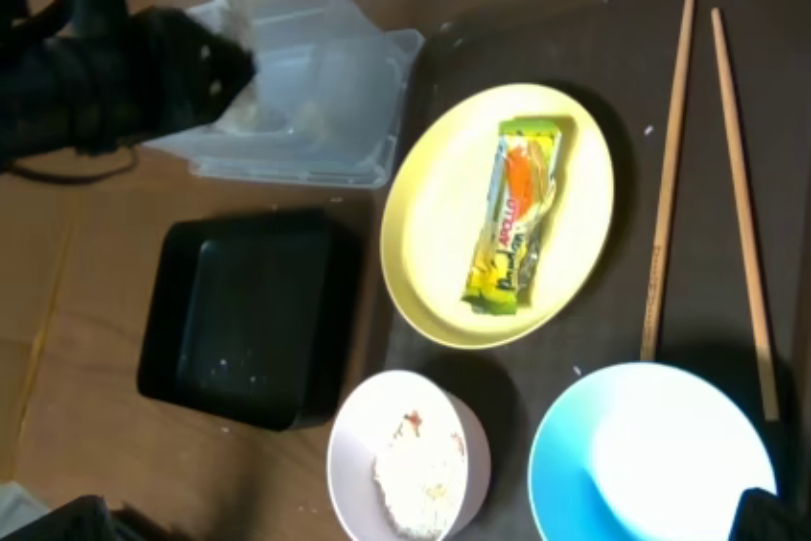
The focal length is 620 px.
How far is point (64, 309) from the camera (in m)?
0.91
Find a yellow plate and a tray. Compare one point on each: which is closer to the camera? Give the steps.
Yellow plate: pixel (440, 194), depth ≈ 47.4 cm
Tray: pixel (579, 37), depth ≈ 42.1 cm
Depths: 42.1 < 47.4
Closer: tray
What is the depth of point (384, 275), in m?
0.47
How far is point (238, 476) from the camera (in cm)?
57.6
